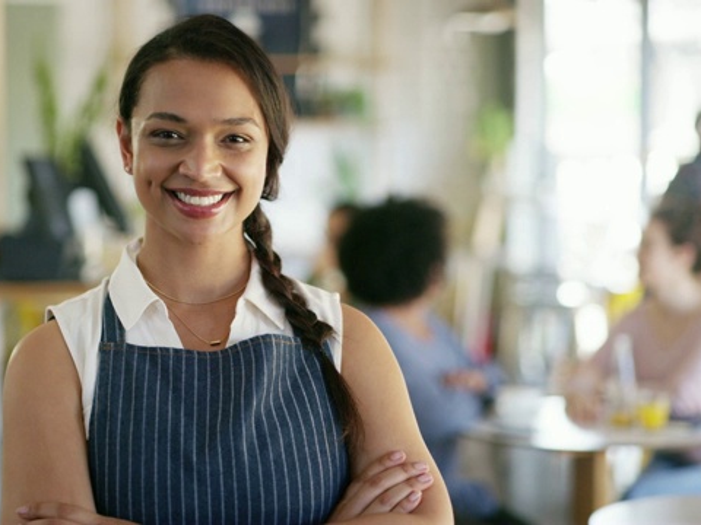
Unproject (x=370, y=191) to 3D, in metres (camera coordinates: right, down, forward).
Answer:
(0.14, -0.49, 9.30)

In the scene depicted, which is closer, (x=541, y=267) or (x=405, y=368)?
(x=405, y=368)

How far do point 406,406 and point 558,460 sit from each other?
15.0 ft

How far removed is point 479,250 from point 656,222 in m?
3.59

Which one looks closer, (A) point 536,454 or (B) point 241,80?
(B) point 241,80

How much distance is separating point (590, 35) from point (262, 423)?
257 inches

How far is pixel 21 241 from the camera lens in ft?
14.6

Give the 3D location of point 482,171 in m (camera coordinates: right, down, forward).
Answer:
(0.91, -0.63, 9.30)

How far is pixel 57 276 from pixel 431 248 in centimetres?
133

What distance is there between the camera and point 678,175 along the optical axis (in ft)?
18.9

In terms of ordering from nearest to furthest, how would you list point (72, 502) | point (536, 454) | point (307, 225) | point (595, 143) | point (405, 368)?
point (72, 502) → point (405, 368) → point (536, 454) → point (595, 143) → point (307, 225)

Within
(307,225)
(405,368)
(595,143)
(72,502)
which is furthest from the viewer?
(307,225)

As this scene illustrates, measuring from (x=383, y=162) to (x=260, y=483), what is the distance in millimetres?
7611

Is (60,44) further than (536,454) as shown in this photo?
Yes

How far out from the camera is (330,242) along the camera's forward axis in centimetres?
684

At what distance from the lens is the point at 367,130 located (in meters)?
9.34

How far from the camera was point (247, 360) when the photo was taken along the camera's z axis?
1.82 meters

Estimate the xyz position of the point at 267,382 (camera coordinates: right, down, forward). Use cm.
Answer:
(-11, 16, 181)

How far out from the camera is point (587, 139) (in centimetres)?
808

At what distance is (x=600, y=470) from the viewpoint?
12.6ft

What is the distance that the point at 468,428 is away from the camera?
3845 mm

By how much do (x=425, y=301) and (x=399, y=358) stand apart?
26 centimetres

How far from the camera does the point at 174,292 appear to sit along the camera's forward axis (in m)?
1.85
